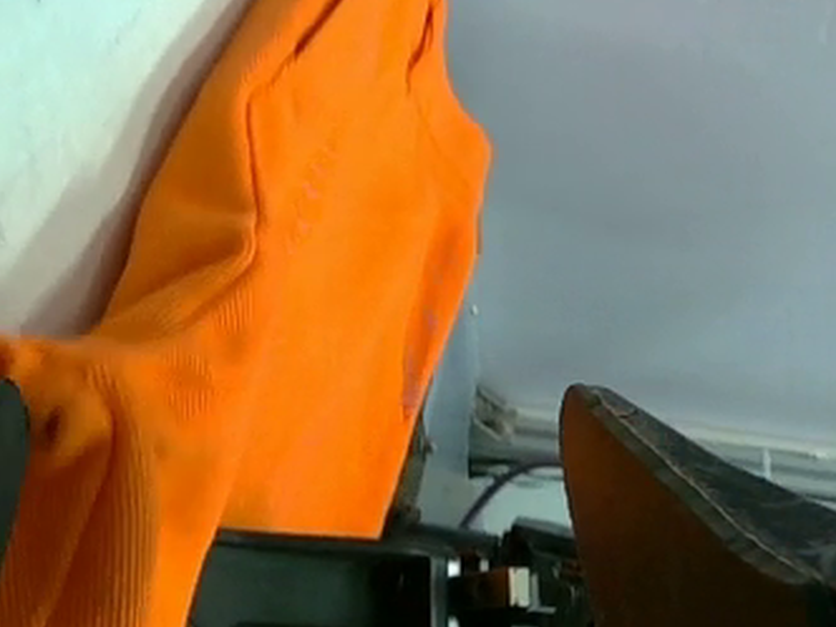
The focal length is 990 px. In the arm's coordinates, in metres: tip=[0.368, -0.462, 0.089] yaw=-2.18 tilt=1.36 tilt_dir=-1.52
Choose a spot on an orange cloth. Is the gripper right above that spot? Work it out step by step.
Orange cloth: at (245, 391)
Going straight down, the gripper lands at: (66, 383)
Error right in the picture ≈ 0.062 m
Error up in the picture ≈ -0.021 m
Picture right, in the arm's axes = (cos(yaw), sin(yaw)) = (cos(-2.18), sin(-2.18)) = (-0.572, -0.820)
Picture up, in the arm's axes = (-sin(yaw), cos(yaw)) = (0.820, -0.572)
Move = error right × picture right + error up × picture up = 0.062 × (-0.572, -0.820) + (-0.021) × (0.820, -0.572) = (-0.053, -0.039) m
Target = tip + move = (0.368, -0.462) + (-0.053, -0.039) = (0.315, -0.501) m
Distance to move = √((-0.053)² + (-0.039)²) = 0.066 m
Lined up (within 0.02 m)? 0.066 ≥ 0.02, so no
